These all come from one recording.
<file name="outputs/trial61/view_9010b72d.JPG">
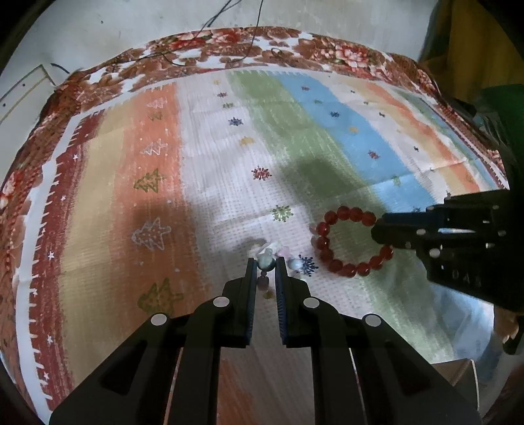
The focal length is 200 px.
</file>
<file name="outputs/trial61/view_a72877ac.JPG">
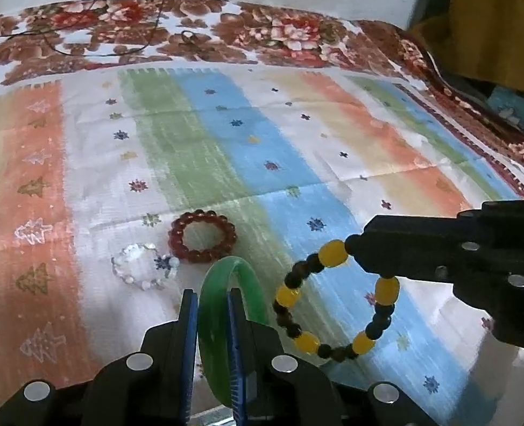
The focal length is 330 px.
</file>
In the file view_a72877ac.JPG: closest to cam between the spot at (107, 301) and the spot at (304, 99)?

The spot at (107, 301)

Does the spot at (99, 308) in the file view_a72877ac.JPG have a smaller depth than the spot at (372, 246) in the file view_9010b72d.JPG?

Nope

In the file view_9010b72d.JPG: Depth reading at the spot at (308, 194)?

About 0.221 meters

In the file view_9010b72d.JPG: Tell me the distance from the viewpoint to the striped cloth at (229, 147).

About 0.250 meters

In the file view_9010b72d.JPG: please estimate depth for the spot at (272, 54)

About 0.527 meters

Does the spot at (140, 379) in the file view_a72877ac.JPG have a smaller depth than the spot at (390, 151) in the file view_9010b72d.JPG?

Yep

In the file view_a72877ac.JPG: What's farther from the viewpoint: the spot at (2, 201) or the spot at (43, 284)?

The spot at (2, 201)

